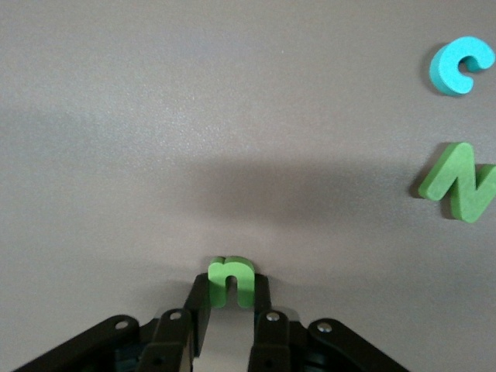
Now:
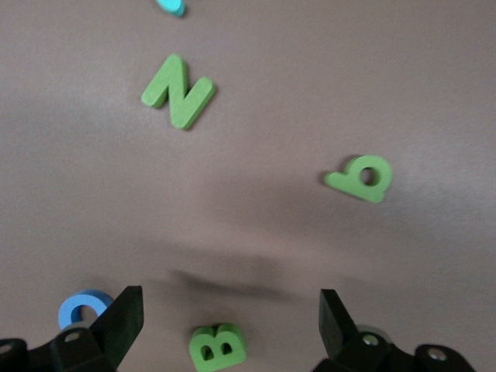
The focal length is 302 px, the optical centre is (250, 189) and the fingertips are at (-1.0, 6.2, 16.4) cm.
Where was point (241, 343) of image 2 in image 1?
out of view
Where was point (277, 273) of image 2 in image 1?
out of view
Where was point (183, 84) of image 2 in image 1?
[474, 174]
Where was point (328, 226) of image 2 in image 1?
out of view
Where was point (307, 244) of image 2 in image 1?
out of view
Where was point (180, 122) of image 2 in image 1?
[472, 215]
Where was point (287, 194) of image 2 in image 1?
out of view
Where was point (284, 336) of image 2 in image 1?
out of view
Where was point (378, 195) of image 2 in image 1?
out of view
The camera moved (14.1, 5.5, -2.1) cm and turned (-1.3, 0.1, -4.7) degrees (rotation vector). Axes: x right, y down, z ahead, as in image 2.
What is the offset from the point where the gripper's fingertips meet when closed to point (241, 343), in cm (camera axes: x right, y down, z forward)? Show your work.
In image 1: out of view, so can't triangulate
Depth by eye ≈ 17.7 cm
Right of the camera = (x − centre x) × depth ÷ focal length = (241 − 250) × 17.7 ÷ 302 = -0.5 cm
Down from the camera = (y − centre y) × depth ÷ focal length = (343 − 189) × 17.7 ÷ 302 = 9.0 cm
From the fingertips = (right, down, depth) − fingertips = (-0.5, 9.0, 17.7) − (-1.0, 6.2, 16.4) = (0.5, 2.8, 1.3) cm
Between the fingers? no
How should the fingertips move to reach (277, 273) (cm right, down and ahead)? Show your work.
In image 1: out of view, so can't triangulate
Depth by eye ≈ 17.9 cm
Right of the camera = (x − centre x) × depth ÷ focal length = (277 − 250) × 17.9 ÷ 302 = 1.6 cm
Down from the camera = (y − centre y) × depth ÷ focal length = (273 − 189) × 17.9 ÷ 302 = 5.0 cm
From the fingertips = (right, down, depth) − fingertips = (1.6, 5.0, 17.9) − (-1.0, 6.2, 16.4) = (2.6, -1.2, 1.5) cm
Between the fingers? no
